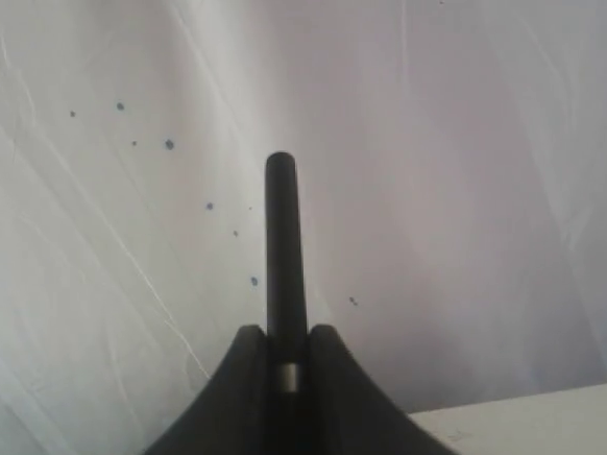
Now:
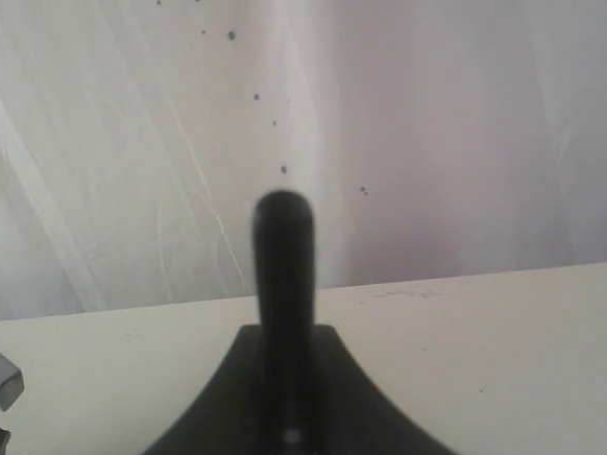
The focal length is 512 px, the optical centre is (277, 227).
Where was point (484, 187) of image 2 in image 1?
[489, 286]
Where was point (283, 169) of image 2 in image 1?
[253, 281]
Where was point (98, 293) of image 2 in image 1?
[52, 426]
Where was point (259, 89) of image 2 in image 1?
[211, 198]
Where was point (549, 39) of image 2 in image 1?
[546, 128]
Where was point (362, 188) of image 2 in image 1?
[351, 298]
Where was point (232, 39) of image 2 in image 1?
[170, 148]
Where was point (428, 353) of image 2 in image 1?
out of view
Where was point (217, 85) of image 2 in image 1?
[160, 198]
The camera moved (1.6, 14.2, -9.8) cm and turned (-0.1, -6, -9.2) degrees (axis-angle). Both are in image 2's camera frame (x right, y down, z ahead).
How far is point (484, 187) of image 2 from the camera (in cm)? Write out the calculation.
Same point in image 1: (489, 286)
Lens distortion: small
Without the rotation = (489, 286) rotated by (0.1, 6, 9.2) degrees = (542, 327)
Parallax in y = 327 - 187 = 140 px
Pixels from centre = 327 - 227 = 100 px
Depth = (focal length × move down - pixels from centre × move ahead) / parallax = (512 × 14.2 - 100 × (-9.8)) / 140 = (7270.4 - (-980)) / 140 = 8250.4 / 140 = 58.9 cm
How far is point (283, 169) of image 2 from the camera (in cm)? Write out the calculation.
Same point in image 1: (253, 281)
Lens distortion: small
Without the rotation = (253, 281) rotated by (0.1, 6, 9.2) degrees = (298, 280)
Parallax in y = 280 - 169 = 111 px
Pixels from centre = 280 - 227 = 53 px
Depth = (focal length × move down - pixels from centre × move ahead) / parallax = (512 × 14.2 - 53 × (-9.8)) / 111 = (7270.4 - (-519.4)) / 111 = 7789.8 / 111 = 70.2 cm
